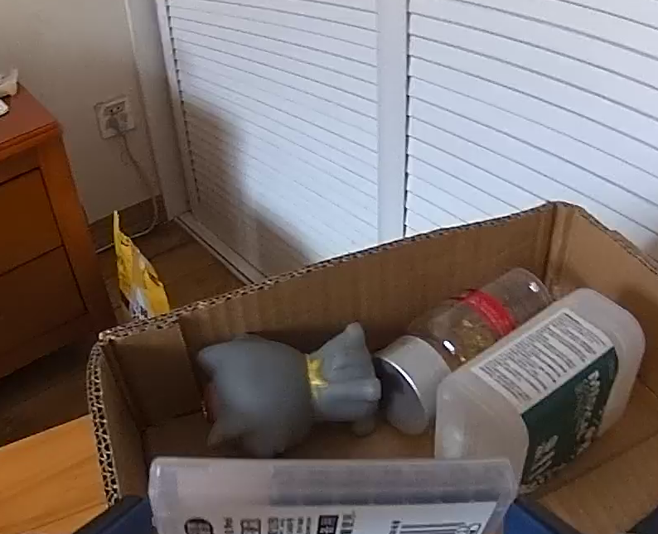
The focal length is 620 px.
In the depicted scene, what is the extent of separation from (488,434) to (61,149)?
2.828ft

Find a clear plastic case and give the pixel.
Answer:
(329, 524)

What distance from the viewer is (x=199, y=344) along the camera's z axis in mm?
270

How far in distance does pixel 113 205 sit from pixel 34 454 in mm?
1211

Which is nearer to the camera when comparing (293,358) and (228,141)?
(293,358)

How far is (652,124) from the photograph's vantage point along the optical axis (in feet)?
1.48

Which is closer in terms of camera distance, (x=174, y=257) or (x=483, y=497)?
(x=483, y=497)

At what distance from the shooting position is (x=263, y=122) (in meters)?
1.05

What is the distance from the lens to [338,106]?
0.84 metres

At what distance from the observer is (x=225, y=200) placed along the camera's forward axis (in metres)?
1.32

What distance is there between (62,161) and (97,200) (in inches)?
19.71

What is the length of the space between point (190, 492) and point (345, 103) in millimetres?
754

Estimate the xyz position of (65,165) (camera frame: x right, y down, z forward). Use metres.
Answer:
(-0.411, -0.169, 0.903)

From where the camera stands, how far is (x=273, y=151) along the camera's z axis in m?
1.06

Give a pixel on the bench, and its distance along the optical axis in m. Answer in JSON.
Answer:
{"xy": [6, 499], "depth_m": 0.260}

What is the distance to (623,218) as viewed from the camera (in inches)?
20.09

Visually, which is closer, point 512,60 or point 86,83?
point 512,60

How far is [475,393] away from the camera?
0.681 ft

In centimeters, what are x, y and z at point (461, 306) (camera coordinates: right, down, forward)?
(5.9, 1.7, 27.3)
